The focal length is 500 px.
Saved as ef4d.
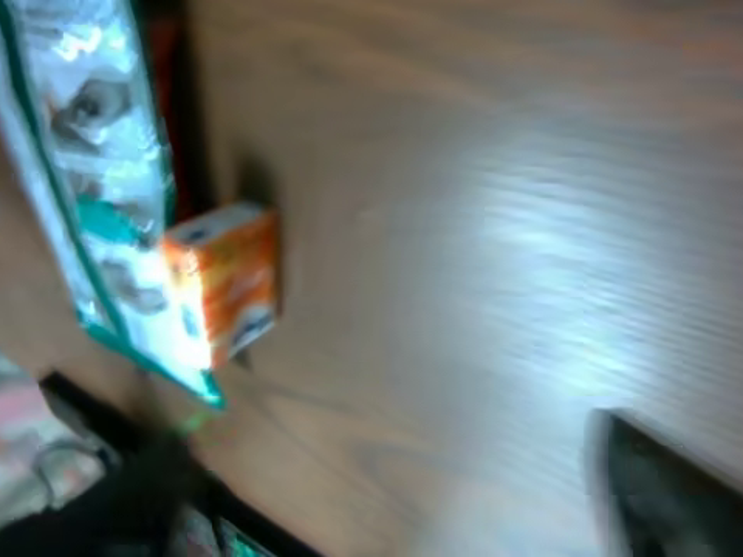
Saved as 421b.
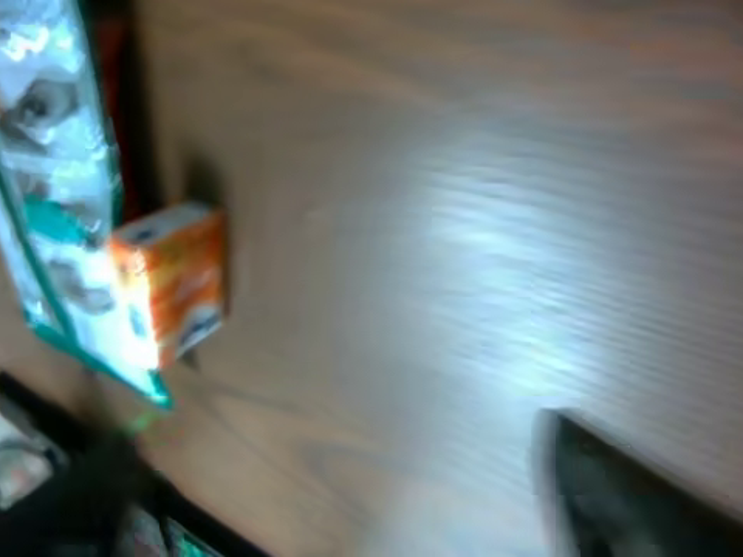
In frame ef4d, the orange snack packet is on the left.
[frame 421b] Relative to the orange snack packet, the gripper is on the right.
